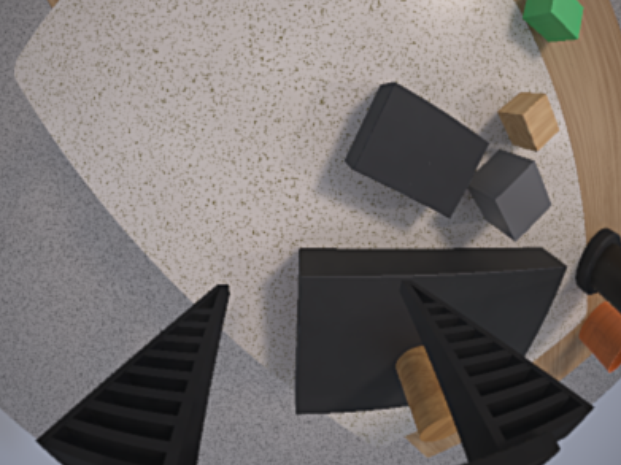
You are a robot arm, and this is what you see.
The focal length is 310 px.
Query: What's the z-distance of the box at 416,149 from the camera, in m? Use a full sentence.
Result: The box at 416,149 is at a depth of 0.184m.
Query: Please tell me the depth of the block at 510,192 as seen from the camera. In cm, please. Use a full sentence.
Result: The depth of the block at 510,192 is 18.6cm.
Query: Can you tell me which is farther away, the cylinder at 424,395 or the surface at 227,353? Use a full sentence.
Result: Between the cylinder at 424,395 and the surface at 227,353, the greater distance from the camera belongs to the surface at 227,353.
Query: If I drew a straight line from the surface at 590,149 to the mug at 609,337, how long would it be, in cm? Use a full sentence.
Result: As the crow flies, the surface at 590,149 to the mug at 609,337 is 28.1cm.
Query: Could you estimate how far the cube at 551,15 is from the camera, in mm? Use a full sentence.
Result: From the viewpoint of this photo, the cube at 551,15 is 141mm away.
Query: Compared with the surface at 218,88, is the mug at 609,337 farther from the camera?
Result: yes
